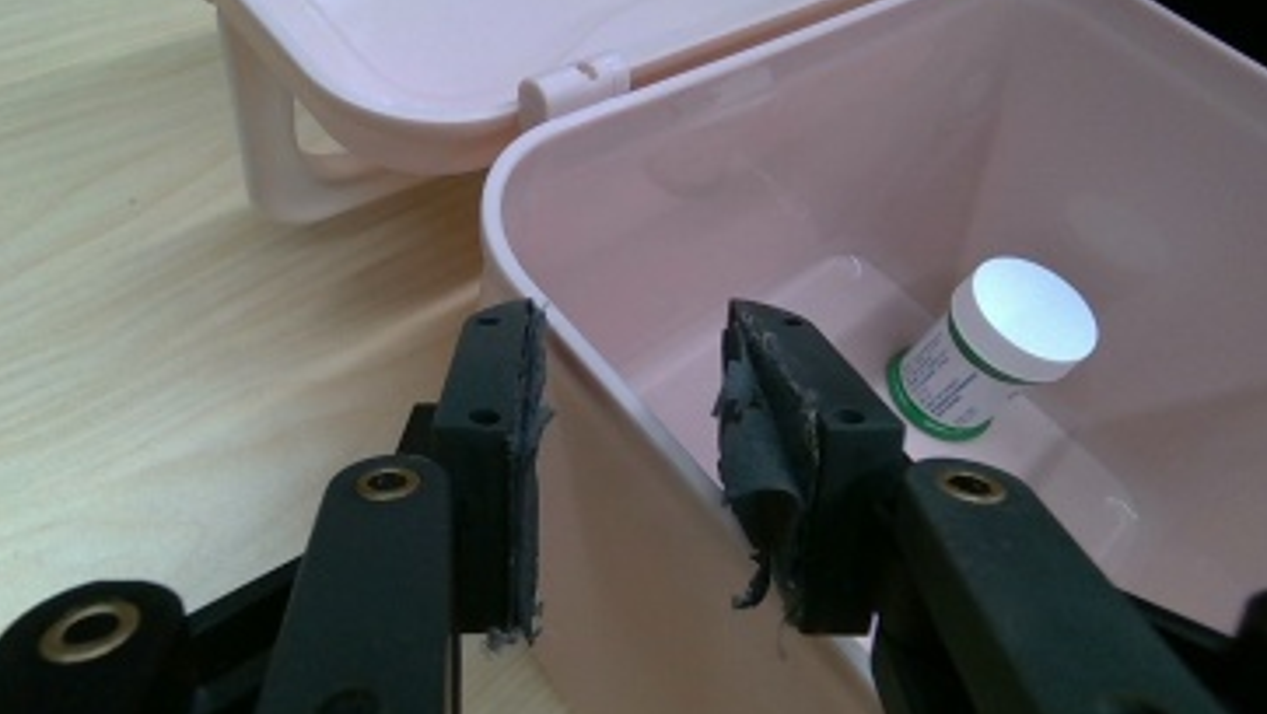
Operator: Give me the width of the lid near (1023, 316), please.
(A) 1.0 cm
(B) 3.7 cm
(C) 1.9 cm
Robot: (B)
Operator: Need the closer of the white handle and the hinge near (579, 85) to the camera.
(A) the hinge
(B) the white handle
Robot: (A)
